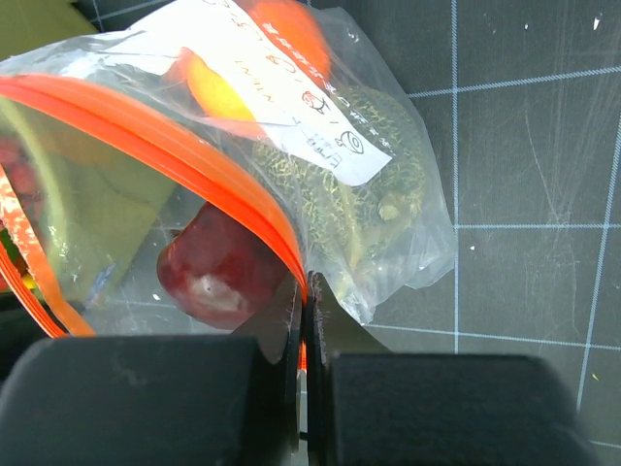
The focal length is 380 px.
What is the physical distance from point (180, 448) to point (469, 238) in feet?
1.056

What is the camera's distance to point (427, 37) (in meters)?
0.272

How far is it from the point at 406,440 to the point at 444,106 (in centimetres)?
29.4

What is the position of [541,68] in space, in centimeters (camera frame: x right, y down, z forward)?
(15.6, -11.1, 25.5)

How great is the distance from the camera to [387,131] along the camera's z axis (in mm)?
259

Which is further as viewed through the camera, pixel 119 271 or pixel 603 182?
pixel 603 182

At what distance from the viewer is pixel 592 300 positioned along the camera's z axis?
30.2 cm

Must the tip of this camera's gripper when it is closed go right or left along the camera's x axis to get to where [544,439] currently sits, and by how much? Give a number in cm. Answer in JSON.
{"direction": "right", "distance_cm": 2.1}

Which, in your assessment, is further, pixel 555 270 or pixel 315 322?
pixel 555 270

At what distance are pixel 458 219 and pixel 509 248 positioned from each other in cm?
4.7

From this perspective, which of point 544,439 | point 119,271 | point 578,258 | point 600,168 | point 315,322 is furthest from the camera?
point 578,258

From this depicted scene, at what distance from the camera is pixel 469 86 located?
27.4 centimetres

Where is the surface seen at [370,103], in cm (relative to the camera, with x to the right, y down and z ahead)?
(4.0, -8.9, 26.1)

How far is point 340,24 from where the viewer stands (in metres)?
0.279

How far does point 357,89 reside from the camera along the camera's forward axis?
10.27 inches

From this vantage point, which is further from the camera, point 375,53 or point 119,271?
point 375,53

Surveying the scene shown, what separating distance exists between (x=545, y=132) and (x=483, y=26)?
0.282 ft

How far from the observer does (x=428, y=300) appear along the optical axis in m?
0.354

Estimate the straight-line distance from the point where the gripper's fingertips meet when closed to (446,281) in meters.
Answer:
0.228

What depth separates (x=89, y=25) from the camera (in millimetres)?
358

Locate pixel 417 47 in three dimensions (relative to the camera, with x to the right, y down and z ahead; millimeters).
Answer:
(77, -136, 276)

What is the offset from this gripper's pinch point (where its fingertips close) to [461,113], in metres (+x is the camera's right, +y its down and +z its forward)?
(0.115, -0.108, 0.134)

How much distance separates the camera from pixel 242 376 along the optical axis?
36 mm

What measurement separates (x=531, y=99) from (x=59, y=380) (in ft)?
1.015

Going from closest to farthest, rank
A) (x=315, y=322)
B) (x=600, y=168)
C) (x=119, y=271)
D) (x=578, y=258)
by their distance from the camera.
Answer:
(x=315, y=322) → (x=119, y=271) → (x=600, y=168) → (x=578, y=258)

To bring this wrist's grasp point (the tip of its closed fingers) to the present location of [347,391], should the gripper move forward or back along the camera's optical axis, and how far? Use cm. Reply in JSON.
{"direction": "back", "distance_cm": 11.7}
